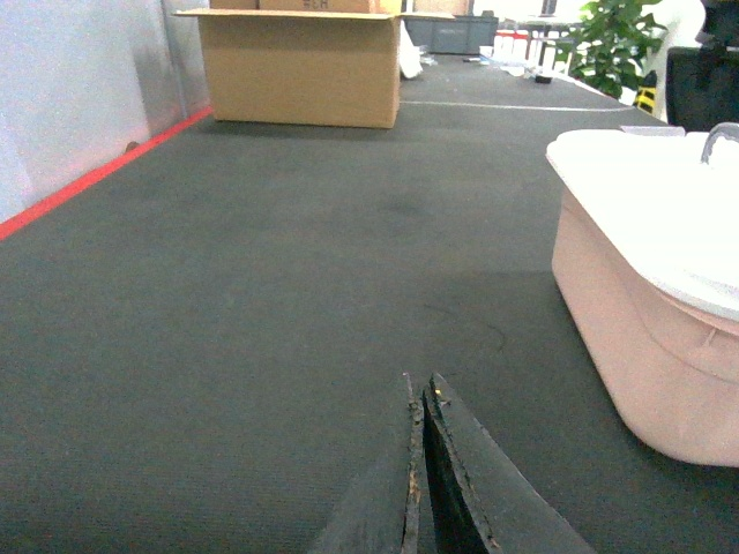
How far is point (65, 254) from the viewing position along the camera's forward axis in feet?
1.923

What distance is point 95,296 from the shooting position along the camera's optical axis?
50.6 centimetres

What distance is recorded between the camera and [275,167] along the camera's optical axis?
0.883 metres

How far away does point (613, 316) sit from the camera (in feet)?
1.192

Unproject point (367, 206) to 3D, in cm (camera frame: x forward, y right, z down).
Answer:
(73.5, -1.7, -13.0)

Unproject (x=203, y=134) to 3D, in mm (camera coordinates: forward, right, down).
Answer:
(1077, -402, -357)

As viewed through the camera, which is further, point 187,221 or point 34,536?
point 187,221

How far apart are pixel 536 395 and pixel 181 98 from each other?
46.17 inches

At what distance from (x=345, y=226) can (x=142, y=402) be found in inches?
14.54

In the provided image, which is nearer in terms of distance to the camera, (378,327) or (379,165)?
(378,327)

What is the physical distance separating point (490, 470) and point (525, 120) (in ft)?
4.477

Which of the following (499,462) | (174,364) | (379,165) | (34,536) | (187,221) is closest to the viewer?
(499,462)

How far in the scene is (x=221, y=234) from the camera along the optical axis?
25.15 inches

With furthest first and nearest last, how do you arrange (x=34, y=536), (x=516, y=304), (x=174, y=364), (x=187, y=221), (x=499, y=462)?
1. (x=187, y=221)
2. (x=516, y=304)
3. (x=174, y=364)
4. (x=34, y=536)
5. (x=499, y=462)

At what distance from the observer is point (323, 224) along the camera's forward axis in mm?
674

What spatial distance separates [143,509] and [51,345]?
22.0 centimetres

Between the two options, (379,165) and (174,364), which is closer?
(174,364)

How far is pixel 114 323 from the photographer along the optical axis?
18.35 inches

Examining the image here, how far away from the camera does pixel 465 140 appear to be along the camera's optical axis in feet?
3.575

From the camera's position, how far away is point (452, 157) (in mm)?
967

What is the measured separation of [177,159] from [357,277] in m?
0.574

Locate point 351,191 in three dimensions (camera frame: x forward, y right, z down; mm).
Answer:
(789, -45, -165)

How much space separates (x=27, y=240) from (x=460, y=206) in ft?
1.999
